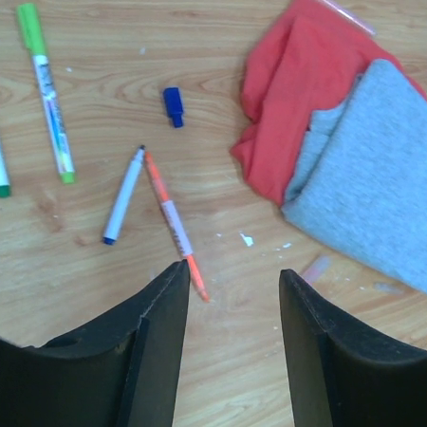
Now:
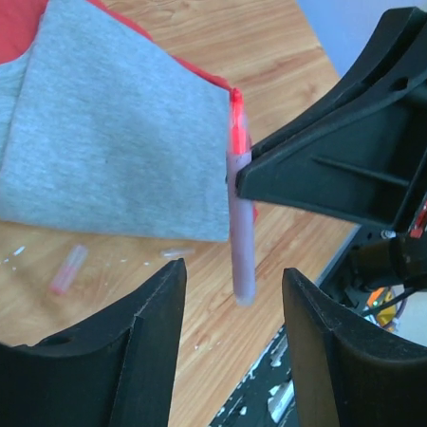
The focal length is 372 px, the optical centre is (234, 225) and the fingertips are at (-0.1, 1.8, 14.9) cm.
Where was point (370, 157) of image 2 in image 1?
out of view
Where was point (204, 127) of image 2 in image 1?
out of view
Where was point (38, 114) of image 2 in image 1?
[340, 154]
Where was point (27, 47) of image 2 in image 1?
[344, 99]
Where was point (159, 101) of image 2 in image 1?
[424, 162]
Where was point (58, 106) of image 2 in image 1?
[353, 150]
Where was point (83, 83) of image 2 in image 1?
[375, 135]
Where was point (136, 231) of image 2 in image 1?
[369, 261]
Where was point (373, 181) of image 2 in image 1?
out of view
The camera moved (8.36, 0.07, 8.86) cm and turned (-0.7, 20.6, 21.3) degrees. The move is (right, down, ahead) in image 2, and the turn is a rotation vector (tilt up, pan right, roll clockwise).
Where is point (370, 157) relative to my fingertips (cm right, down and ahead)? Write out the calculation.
Same point in image 1: out of view, so can't triangulate
Depth ≈ 17.0 cm
Right of the camera = (x − centre x) × depth / focal length = (370 − 234) × 17.0 / 372 = 6.2 cm
Down from the camera = (y − centre y) × depth / focal length = (157 − 225) × 17.0 / 372 = -3.1 cm
Offset = (right, down, depth) − fingertips = (6.2, -3.1, 17.0) − (-0.1, 1.8, 14.9) = (6.3, -4.9, 2.1) cm
Between the fingers? no
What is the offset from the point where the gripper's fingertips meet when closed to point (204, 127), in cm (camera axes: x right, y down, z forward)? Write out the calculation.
Same point in image 1: out of view, so can't triangulate
Depth ≈ 36.4 cm
Right of the camera = (x − centre x) × depth / focal length = (204 − 234) × 36.4 / 372 = -2.9 cm
Down from the camera = (y − centre y) × depth / focal length = (127 − 225) × 36.4 / 372 = -9.6 cm
Offset = (right, down, depth) − fingertips = (-2.9, -9.6, 36.4) − (-0.1, 1.8, 14.9) = (-2.8, -11.4, 21.5) cm
Between the fingers? no
